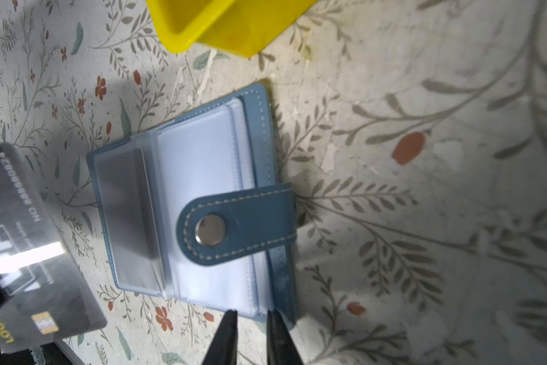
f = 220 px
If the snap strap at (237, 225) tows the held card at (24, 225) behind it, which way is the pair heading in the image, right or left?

Right.

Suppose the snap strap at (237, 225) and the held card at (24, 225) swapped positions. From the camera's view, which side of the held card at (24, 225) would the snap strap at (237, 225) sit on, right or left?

Left.

